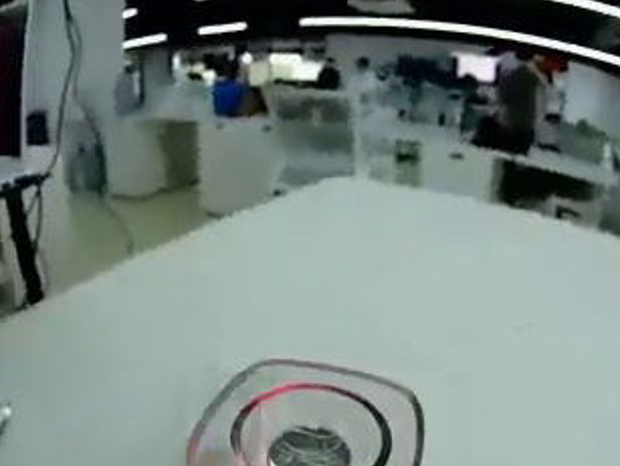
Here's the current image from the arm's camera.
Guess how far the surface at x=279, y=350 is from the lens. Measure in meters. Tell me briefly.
From where the picture was taken, the surface at x=279, y=350 is about 0.37 metres away.
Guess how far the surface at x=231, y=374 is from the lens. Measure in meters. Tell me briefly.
From where the picture was taken, the surface at x=231, y=374 is about 0.33 metres away.
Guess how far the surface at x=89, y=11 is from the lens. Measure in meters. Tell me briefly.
From where the picture was taken, the surface at x=89, y=11 is about 3.56 metres away.
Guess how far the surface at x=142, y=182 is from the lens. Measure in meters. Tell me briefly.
From where the picture was taken, the surface at x=142, y=182 is about 3.65 metres away.
